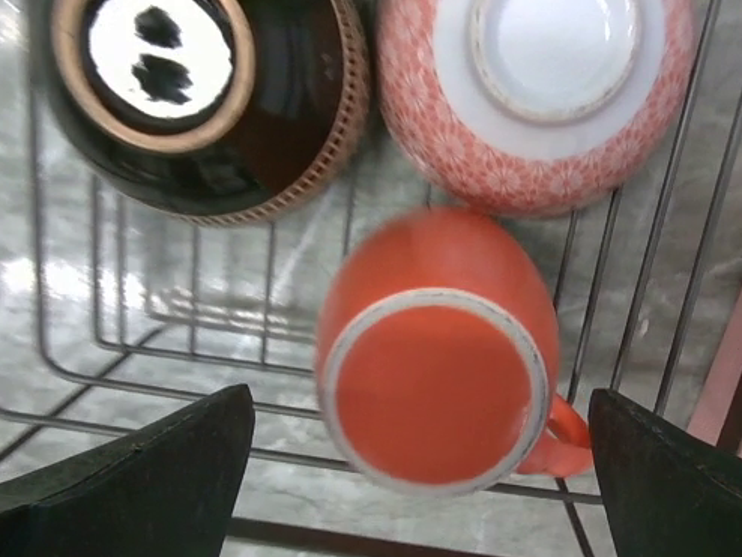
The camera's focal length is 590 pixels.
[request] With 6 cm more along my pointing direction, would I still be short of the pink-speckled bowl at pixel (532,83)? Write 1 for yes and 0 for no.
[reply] 1
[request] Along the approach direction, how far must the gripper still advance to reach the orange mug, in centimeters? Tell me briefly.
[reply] The along-axis distance from the fingertips to the orange mug works out to 0.9 cm.
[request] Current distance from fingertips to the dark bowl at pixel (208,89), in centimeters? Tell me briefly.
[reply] From the end effector fingertips to the dark bowl at pixel (208,89) it is 10.6 cm.
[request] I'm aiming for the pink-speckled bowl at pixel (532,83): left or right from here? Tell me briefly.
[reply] The lateral correction needed for the pink-speckled bowl at pixel (532,83) is to the right.
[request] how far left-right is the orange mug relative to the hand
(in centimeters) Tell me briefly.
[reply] The off-center distance of the orange mug from the gripper centerline is 0.5 cm right.
